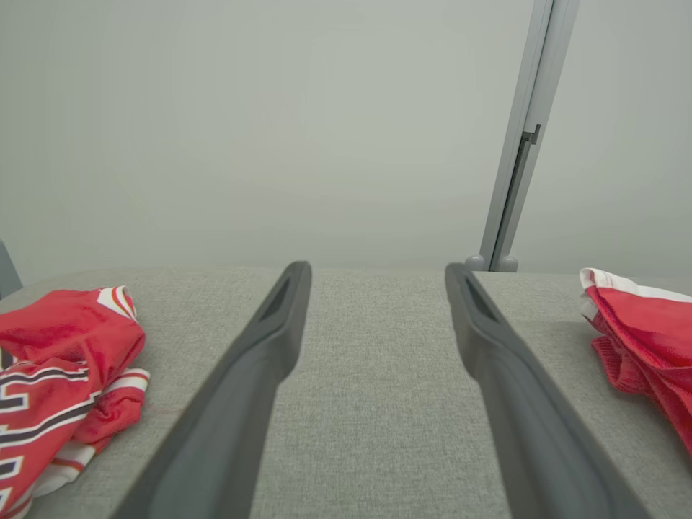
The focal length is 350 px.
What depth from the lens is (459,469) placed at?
7.73 inches

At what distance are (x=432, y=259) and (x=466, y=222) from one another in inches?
4.01

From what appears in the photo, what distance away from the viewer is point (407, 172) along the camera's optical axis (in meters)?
0.633

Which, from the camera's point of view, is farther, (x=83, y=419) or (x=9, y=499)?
(x=83, y=419)

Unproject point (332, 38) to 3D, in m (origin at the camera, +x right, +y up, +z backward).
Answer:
(-0.021, 0.344, -0.542)

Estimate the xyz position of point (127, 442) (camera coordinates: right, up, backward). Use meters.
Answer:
(-0.127, -0.107, -0.219)

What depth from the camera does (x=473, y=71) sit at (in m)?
0.546

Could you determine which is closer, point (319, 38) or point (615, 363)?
point (615, 363)

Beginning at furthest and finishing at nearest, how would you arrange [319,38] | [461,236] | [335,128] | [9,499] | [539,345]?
[461,236] → [335,128] → [319,38] → [539,345] → [9,499]

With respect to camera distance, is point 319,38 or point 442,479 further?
point 319,38

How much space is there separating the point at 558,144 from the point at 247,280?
1.875 feet

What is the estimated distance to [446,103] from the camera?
0.573 meters

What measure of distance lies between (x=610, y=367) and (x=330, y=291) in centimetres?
25.1

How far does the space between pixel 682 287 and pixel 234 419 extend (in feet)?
1.789

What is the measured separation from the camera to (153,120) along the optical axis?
2.047 ft

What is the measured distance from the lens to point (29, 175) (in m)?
0.685

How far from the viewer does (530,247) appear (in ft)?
2.266

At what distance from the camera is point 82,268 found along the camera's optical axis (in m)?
0.776

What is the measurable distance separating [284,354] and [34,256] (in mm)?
927

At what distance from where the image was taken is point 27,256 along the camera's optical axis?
77.3 centimetres

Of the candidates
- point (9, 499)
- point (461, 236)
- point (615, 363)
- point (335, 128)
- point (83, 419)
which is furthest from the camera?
point (461, 236)

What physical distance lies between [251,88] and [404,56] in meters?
0.254

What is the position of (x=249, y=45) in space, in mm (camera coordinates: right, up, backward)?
(-151, 335, -557)
